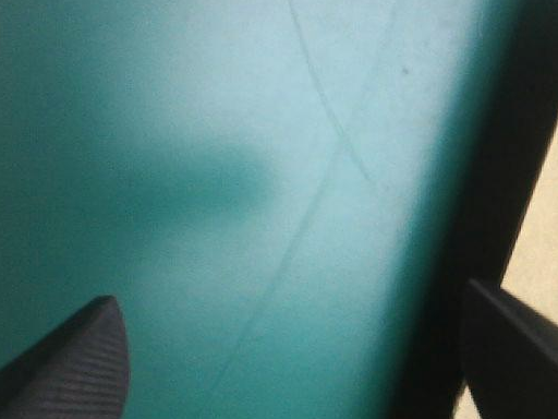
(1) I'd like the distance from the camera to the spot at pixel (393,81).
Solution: 0.19 m
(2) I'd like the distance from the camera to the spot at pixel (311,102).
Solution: 0.19 m
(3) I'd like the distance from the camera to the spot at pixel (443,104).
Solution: 0.20 m
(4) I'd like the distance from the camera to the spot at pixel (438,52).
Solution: 0.20 m
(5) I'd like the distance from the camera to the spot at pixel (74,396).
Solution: 0.10 m
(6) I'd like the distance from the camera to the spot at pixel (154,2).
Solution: 0.16 m
